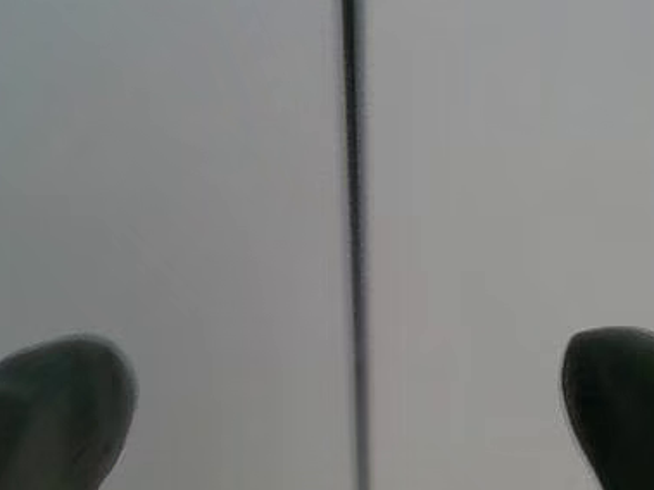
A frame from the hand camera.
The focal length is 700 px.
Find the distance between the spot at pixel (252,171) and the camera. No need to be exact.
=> 9 inches.
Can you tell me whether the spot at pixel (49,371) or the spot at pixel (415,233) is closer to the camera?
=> The spot at pixel (49,371).
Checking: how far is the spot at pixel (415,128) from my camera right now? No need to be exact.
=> 9 inches.
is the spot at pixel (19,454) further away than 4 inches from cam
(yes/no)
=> No.
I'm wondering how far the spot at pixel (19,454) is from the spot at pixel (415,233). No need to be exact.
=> 8 inches.
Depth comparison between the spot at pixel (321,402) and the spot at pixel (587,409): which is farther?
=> The spot at pixel (321,402).
